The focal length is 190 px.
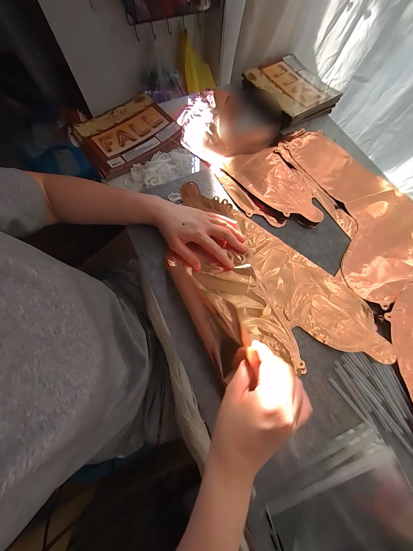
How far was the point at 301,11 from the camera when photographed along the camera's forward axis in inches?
17.60

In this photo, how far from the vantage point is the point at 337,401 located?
29.2cm

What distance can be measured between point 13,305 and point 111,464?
56.2 cm

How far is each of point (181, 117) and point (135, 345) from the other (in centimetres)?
58.1

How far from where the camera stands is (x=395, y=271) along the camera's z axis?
0.360 m

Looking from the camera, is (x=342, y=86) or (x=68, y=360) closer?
(x=68, y=360)

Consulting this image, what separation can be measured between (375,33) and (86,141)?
2.123 feet

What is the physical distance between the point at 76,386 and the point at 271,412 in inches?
8.78

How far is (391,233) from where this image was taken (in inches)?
17.90

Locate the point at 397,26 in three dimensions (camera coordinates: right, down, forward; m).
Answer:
(0.351, -0.458, 0.346)

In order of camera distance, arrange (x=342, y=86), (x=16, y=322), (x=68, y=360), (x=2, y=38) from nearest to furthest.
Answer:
(x=16, y=322) < (x=68, y=360) < (x=342, y=86) < (x=2, y=38)

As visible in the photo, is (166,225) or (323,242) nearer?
(166,225)

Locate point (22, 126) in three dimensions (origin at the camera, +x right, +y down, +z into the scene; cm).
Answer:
(-95.9, -77.8, 98.1)

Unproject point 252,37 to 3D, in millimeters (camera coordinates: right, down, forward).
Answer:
(113, -581, 458)

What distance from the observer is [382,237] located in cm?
46.1

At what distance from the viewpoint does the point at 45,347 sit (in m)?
0.218

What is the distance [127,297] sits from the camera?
52.1 cm

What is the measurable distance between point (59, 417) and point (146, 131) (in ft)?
1.809

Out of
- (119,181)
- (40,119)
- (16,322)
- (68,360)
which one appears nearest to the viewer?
(16,322)

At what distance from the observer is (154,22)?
740 millimetres

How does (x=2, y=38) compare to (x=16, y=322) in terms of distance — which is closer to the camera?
(x=16, y=322)

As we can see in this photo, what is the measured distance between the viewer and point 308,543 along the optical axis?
24.2cm

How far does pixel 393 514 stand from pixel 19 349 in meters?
0.514
